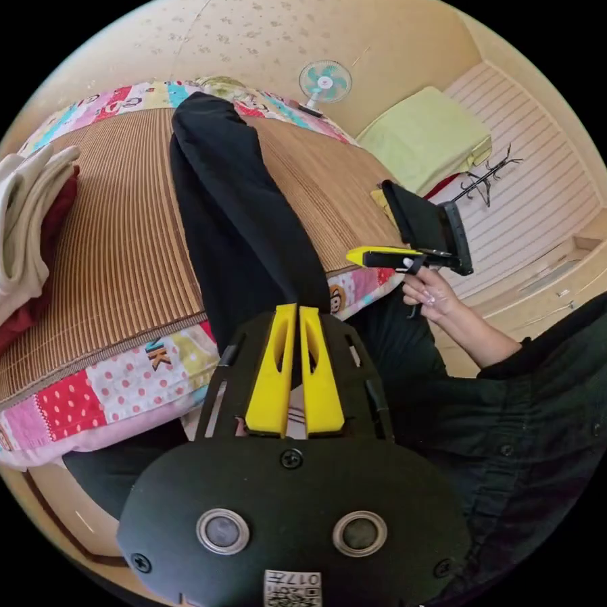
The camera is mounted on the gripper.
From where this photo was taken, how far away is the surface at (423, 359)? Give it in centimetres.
The camera is 39 centimetres from the surface at (423, 359).
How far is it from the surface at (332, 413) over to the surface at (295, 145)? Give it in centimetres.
About 75 centimetres.
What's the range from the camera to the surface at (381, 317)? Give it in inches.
About 19 inches.
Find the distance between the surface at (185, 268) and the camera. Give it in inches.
The camera is 9 inches from the surface at (185, 268).
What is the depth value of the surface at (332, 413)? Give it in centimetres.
It's roughly 6 centimetres from the lens.
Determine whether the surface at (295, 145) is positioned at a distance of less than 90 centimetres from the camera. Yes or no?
yes
